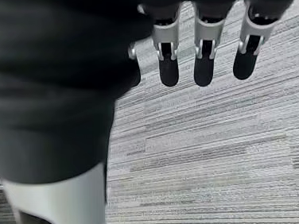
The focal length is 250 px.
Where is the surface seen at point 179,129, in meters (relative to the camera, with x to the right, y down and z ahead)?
(0.091, 0.054, 0.751)

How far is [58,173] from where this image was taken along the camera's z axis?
63mm

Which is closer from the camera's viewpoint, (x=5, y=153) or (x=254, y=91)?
(x=5, y=153)

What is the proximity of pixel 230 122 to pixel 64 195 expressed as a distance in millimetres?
641

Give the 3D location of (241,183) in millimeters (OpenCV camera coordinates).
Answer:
(231, 177, 604)

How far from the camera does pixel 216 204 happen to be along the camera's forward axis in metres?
0.626

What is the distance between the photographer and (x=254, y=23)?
0.440ft

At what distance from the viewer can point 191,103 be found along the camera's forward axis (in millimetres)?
750

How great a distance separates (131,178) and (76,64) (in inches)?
31.22

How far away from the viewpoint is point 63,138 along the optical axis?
2.35 inches

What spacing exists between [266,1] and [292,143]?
57.3cm

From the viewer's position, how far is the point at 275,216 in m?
0.547

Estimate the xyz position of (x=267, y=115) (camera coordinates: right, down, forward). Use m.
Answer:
(0.293, 0.009, 0.613)

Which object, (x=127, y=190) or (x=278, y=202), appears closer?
(x=278, y=202)

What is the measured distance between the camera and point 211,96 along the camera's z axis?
717 millimetres

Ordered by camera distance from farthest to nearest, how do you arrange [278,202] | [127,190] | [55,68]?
[127,190], [278,202], [55,68]

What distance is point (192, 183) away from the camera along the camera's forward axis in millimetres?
681

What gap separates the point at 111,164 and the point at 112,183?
0.067 meters

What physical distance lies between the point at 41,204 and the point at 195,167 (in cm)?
65.3

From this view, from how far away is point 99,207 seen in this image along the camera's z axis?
8.4cm

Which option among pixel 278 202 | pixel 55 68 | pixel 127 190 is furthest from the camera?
pixel 127 190

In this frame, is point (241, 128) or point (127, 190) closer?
point (241, 128)

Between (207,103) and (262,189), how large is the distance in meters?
0.273
